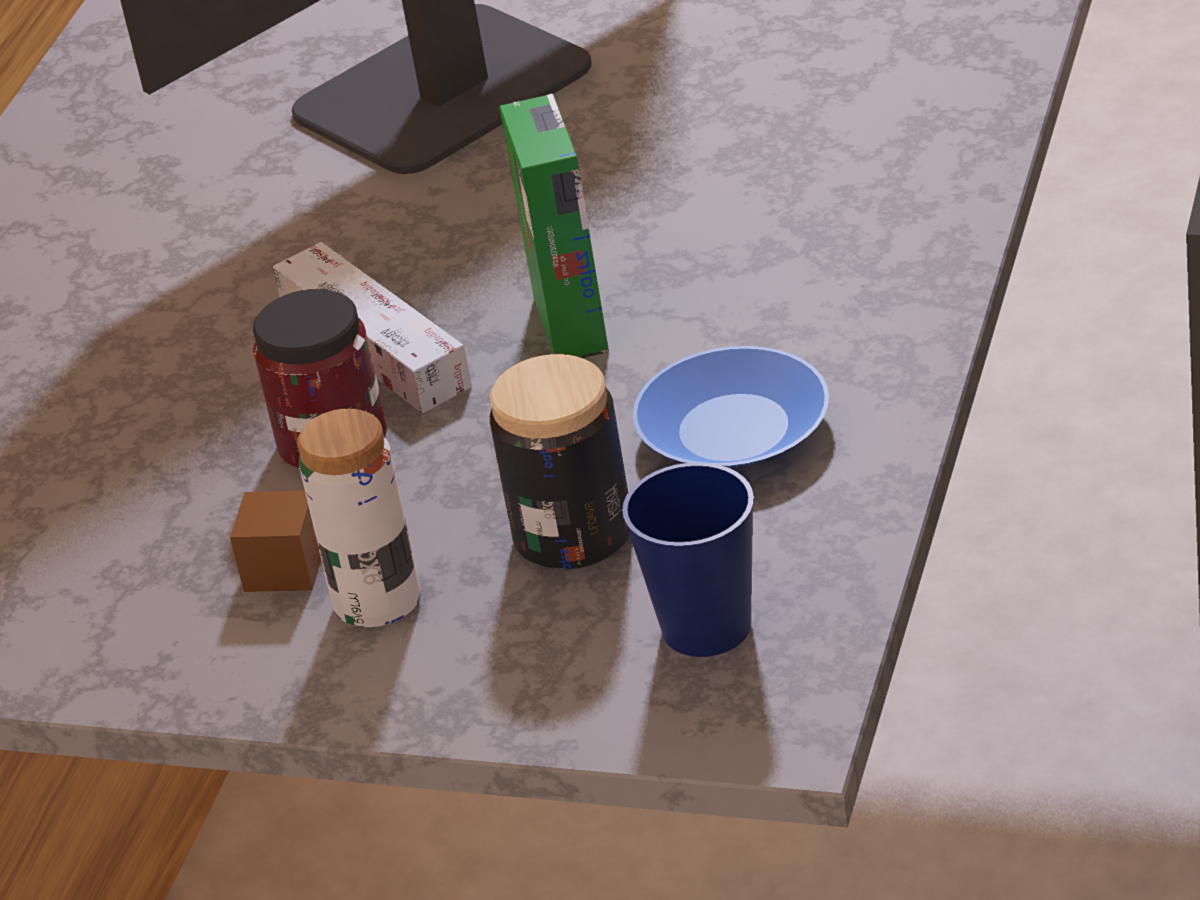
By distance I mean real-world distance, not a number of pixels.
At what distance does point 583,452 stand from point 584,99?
625mm

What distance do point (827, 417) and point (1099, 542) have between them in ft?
4.07

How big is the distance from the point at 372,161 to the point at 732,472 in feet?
2.22

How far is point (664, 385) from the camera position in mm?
2450

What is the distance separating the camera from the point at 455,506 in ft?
7.88

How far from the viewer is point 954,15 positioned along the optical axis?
284.4 centimetres

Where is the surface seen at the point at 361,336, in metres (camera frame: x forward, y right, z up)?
(2.418, -0.171, 0.081)

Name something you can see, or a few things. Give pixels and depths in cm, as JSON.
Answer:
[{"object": "cube", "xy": [275, 542], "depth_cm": 232.5}, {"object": "plate", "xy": [730, 406], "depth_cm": 244.5}]

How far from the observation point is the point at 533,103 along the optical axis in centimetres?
248.5

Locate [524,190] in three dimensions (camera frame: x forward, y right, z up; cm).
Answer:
(243.5, -5.5, 18.8)

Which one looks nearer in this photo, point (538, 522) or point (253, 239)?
point (538, 522)

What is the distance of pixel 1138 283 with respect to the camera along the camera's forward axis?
13.011 feet

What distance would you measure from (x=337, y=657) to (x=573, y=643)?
16.2 centimetres

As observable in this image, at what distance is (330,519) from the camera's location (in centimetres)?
224.6

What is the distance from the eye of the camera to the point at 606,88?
2.83 metres

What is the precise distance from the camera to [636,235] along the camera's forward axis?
264.5 cm

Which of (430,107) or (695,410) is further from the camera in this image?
(430,107)

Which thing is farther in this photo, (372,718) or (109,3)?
(109,3)
